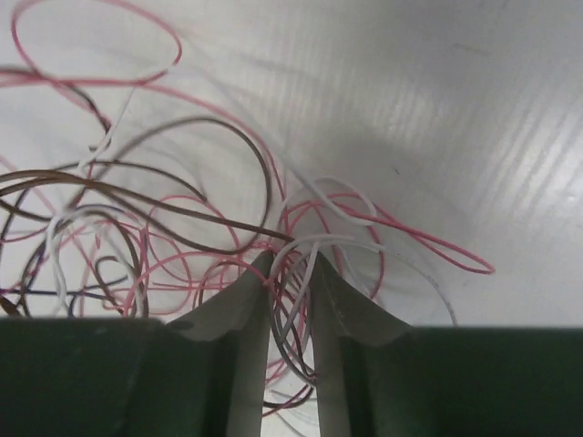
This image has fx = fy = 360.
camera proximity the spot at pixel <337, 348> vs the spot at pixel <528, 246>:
The spot at pixel <337, 348>
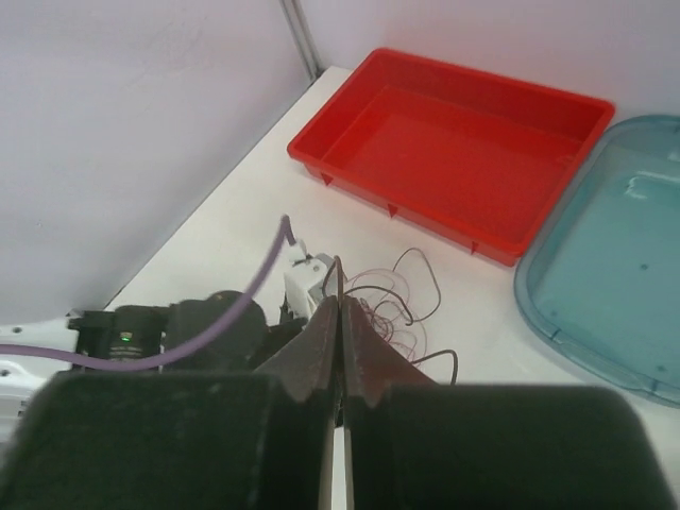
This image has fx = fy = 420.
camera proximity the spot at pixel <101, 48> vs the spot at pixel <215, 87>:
The spot at pixel <101, 48>
